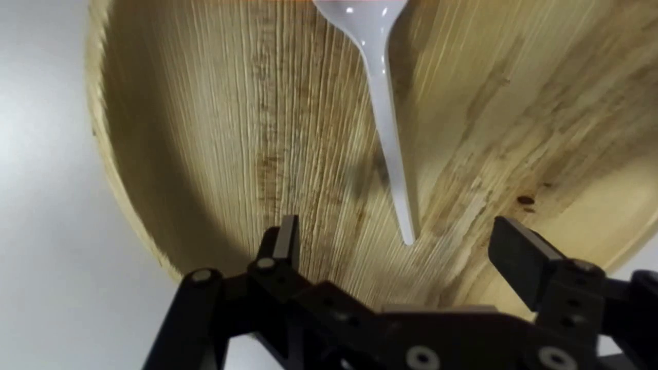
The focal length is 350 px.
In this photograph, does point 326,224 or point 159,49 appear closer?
point 159,49

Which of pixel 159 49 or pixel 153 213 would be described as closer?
pixel 159 49

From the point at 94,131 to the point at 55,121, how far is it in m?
0.04

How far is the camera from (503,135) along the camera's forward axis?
0.16 meters

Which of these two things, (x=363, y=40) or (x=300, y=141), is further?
(x=300, y=141)

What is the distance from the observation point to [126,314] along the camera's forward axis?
234 millimetres

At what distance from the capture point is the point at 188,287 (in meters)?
0.10

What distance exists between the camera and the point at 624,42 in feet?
0.46

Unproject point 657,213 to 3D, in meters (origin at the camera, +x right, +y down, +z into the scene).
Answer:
(0.158, 0.014, 0.167)

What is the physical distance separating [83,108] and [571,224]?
9.78 inches

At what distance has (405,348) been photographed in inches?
2.87

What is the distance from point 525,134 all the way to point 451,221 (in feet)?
0.18

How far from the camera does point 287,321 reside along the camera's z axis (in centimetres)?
9.7

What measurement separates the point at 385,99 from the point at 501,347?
102 mm

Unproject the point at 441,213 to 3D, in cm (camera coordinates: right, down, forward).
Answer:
(6.1, 1.5, 18.3)

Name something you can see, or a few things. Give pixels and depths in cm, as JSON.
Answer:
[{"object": "wooden plate", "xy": [216, 128], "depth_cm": 16.1}, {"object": "desk", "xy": [41, 230], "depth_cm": 19.8}, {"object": "white spoon", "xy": [384, 102], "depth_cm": 14.9}]

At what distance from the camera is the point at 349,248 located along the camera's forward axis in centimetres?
19.5

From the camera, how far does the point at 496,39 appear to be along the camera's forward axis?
0.14 m
